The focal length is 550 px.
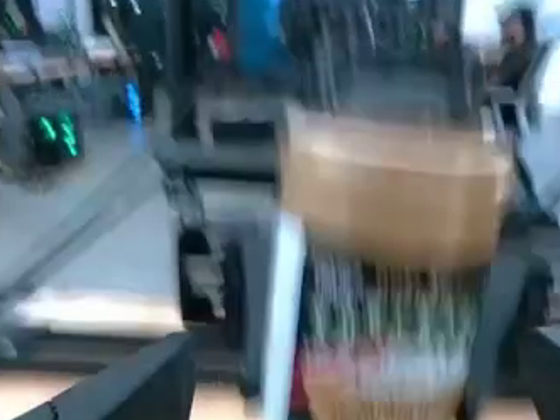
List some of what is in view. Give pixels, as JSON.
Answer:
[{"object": "jar", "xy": [395, 314]}]

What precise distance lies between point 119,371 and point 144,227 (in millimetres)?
3568

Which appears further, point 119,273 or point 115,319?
point 119,273

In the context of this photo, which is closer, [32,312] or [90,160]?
[32,312]

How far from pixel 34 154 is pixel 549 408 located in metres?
5.09

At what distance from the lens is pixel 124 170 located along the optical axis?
4.87m

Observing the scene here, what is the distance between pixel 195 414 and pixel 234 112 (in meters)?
0.59

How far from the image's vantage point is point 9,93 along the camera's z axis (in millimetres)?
4511

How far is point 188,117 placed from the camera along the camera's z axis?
986 mm

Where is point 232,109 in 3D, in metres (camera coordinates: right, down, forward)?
(-0.081, -0.174, 0.978)

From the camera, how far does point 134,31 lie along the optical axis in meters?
5.41

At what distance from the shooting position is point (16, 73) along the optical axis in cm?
449.8

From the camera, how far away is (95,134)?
586.6cm

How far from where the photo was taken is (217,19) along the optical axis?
0.95 m

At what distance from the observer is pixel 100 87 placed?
5503mm

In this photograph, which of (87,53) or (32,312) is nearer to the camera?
(32,312)

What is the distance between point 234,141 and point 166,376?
35.16 inches

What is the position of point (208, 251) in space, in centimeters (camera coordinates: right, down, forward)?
(-3.0, 1.8, 23.8)
